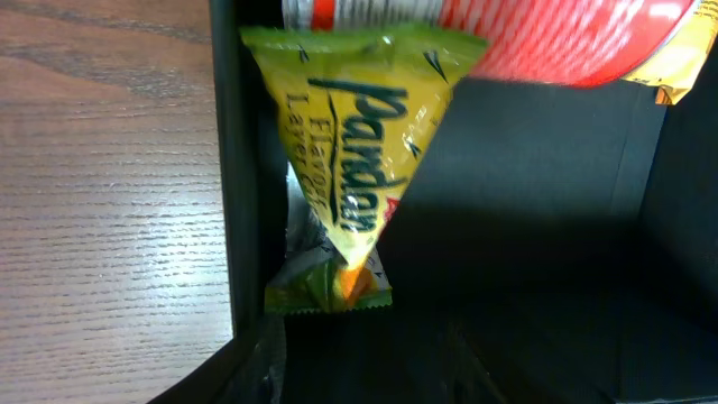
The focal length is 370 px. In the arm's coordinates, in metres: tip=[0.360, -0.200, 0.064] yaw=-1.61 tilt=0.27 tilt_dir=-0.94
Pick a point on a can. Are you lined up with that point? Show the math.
Can: pixel (572, 43)
Going straight down, the gripper lands at: (338, 271)
Gap right in the picture ≈ 0.060 m
Gap up in the picture ≈ 0.072 m
Picture right, in the arm's axes = (cos(yaw), sin(yaw)) = (cos(-1.61), sin(-1.61)) = (-0.039, -0.999)
Picture up, in the arm's axes = (-sin(yaw), cos(yaw)) = (0.999, -0.039)
Move = gap right × picture right + gap up × picture up = 0.060 × (-0.039, -0.999) + 0.072 × (0.999, -0.039) = (0.070, -0.063) m
New position = tip + move = (0.360, -0.200) + (0.070, -0.063) = (0.430, -0.263) m
Distance to move = √(0.070² + (-0.063)²) = 0.094 m
Lined up (within 0.02 m)? 0.094 ≥ 0.02, so no
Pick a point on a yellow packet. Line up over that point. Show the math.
Yellow packet: pixel (669, 72)
Going straight down, the gripper lands at: (338, 271)
Gap right in the picture ≈ 0.136 m
Gap up in the picture ≈ 0.069 m
Picture right, in the arm's axes = (cos(yaw), sin(yaw)) = (cos(-1.61), sin(-1.61)) = (-0.039, -0.999)
Picture up, in the arm's axes = (-sin(yaw), cos(yaw)) = (0.999, -0.039)
Move = gap right × picture right + gap up × picture up = 0.136 × (-0.039, -0.999) + 0.069 × (0.999, -0.039) = (0.064, -0.139) m
New position = tip + move = (0.360, -0.200) + (0.064, -0.139) = (0.424, -0.339) m
Distance to move = √(0.064² + (-0.139)²) = 0.153 m
Lined up already (within 0.02 m)? 0.153 ≥ 0.02, so no
